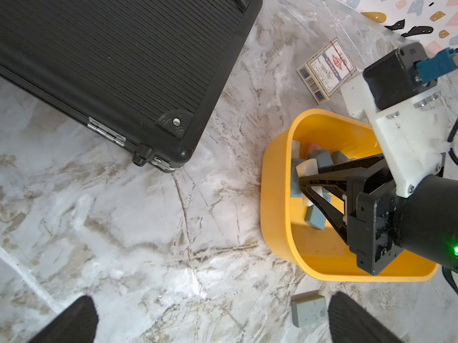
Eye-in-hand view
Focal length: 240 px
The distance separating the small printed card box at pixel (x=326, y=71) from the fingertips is 34.6 cm.
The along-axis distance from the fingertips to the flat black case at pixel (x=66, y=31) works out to 14.1 cm.
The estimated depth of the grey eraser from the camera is 28.2 cm.
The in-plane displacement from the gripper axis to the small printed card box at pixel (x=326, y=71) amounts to 16.1 cm right and 4.9 cm up.
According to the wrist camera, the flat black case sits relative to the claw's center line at 9.2 cm up.
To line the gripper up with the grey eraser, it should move 11.2 cm right and 18.0 cm down.
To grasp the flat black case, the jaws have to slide left.
